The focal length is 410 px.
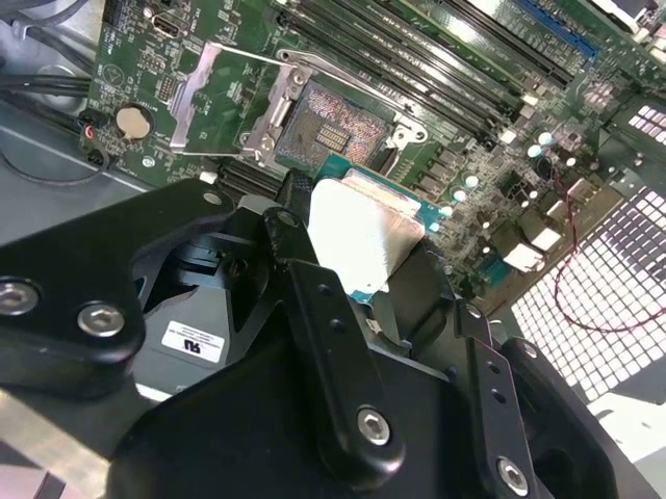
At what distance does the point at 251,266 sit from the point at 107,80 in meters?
0.205

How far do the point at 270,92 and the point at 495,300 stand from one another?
215 millimetres

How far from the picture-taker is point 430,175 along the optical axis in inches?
10.68

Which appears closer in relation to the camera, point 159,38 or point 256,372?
point 256,372

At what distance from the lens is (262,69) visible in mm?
238

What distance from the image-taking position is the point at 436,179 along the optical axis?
0.272 m

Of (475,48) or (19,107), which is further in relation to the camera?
(19,107)

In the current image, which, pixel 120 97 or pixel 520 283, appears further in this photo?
pixel 520 283

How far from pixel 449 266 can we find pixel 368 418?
0.269 metres

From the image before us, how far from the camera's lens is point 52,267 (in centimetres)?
6.4

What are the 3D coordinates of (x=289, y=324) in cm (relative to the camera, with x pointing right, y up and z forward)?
(-0.8, -1.5, 8.1)

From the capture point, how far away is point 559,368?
0.774ft

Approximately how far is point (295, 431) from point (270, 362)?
0.014 metres

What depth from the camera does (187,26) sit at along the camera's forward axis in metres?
0.226

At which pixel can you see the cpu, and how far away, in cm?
(365, 234), 14.4 cm

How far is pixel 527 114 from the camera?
242 mm

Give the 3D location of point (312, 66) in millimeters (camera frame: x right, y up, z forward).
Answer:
(-10, 103, 232)

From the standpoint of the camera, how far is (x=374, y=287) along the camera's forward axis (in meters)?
0.160
